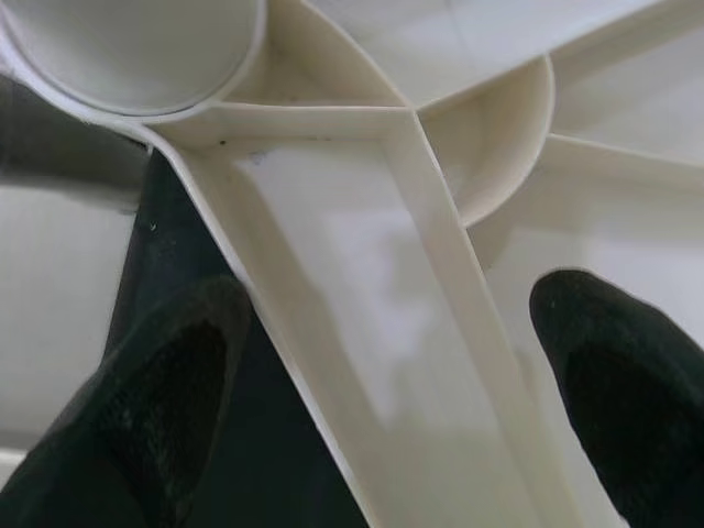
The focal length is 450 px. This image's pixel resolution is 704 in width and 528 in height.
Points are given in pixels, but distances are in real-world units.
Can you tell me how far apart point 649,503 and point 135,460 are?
7.7 cm

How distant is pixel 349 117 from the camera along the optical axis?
0.13 meters

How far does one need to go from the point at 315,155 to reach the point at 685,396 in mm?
113

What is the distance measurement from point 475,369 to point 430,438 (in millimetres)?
29

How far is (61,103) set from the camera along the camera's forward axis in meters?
0.10

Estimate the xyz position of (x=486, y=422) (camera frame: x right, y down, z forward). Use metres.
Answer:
(0.047, 0.058, 0.155)

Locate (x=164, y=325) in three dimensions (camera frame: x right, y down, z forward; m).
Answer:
(-0.030, 0.011, 0.071)

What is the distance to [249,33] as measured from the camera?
96 mm

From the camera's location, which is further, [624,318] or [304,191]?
[304,191]

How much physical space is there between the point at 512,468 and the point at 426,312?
61 millimetres

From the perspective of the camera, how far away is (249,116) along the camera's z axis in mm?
108

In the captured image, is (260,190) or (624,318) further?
(260,190)

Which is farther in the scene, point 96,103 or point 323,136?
point 323,136

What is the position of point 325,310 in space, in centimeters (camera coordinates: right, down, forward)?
(-0.9, 1.9, 15.9)

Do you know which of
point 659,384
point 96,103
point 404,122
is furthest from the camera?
point 404,122

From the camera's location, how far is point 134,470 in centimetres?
6.2

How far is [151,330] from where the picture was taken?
71mm

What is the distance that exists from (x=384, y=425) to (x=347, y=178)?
0.09 meters

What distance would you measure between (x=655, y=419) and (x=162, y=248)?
5.14 inches

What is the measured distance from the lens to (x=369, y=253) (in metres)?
0.16

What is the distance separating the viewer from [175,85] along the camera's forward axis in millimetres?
95

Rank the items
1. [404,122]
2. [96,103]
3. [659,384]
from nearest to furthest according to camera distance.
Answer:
[659,384], [96,103], [404,122]

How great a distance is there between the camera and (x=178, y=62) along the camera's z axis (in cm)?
9.2
